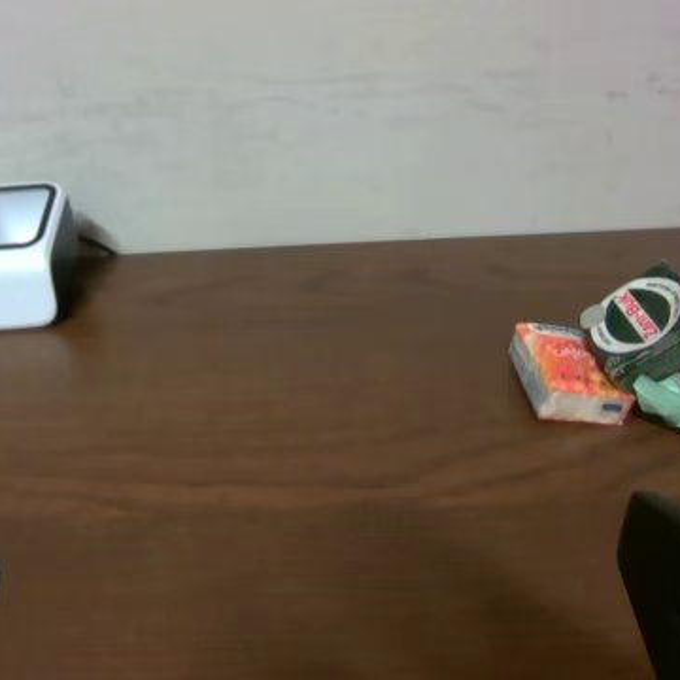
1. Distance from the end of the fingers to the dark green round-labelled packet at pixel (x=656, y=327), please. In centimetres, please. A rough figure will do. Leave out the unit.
33
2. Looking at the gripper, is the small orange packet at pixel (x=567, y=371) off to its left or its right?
right
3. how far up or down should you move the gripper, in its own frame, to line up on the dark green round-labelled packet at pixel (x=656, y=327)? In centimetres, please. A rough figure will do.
down by 7
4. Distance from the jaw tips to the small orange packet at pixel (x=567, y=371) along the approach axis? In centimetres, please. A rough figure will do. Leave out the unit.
25
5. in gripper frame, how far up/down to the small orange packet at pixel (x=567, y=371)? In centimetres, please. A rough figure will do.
down by 10
